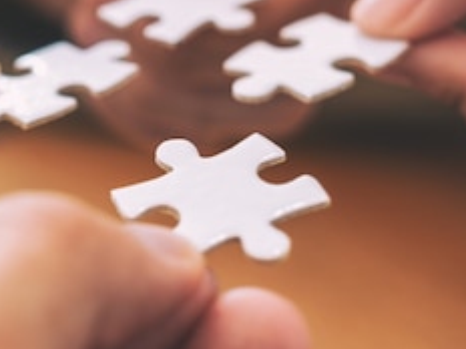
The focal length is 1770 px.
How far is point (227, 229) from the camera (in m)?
0.287
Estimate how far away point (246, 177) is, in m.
0.297
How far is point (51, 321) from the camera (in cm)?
27.0
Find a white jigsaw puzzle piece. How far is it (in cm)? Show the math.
Pixel: (223, 195)
Endpoints: (115, 189), (326, 205)
Size in pixels = √((326 - 115)² + (205 - 189)²) = 212 px
Physical size ≈ 3.5 cm
Depth = focal length × physical size / size in pixels = 1770 × 3.5 / 212 = 29.2 cm
